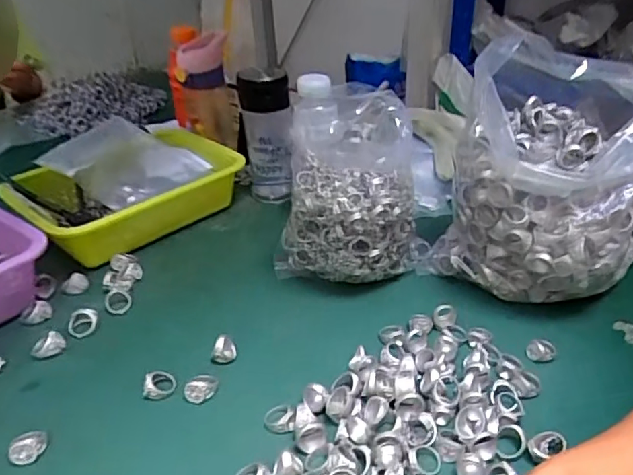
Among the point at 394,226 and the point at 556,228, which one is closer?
the point at 556,228

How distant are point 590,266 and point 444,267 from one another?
16.8 centimetres

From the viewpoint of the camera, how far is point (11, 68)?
1.108 meters

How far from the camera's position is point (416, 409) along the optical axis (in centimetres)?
46.4

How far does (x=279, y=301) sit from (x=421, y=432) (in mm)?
252

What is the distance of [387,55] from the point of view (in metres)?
2.659

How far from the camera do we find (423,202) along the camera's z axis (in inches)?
30.62

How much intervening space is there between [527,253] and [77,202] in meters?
0.583

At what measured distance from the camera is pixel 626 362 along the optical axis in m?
0.498

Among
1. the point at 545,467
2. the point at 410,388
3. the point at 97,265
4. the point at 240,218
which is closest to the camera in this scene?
the point at 545,467

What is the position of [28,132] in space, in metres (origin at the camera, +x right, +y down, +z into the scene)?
(-0.527, -0.194, 1.060)

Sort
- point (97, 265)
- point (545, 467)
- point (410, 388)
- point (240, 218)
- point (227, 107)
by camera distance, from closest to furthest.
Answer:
1. point (545, 467)
2. point (410, 388)
3. point (97, 265)
4. point (240, 218)
5. point (227, 107)

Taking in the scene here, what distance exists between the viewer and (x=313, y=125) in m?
0.665

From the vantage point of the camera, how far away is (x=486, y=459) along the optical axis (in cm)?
41.7

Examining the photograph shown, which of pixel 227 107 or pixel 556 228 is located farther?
pixel 227 107

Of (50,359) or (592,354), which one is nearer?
(592,354)

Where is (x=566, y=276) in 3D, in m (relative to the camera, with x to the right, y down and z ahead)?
(0.247, 0.039, 0.505)

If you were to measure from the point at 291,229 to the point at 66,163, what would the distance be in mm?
334

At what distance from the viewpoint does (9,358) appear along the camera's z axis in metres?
0.552

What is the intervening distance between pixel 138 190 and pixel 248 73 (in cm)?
21.2

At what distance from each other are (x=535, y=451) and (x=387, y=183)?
306 millimetres

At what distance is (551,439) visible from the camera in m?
0.413

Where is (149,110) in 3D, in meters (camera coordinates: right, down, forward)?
(-0.341, -0.263, 1.158)
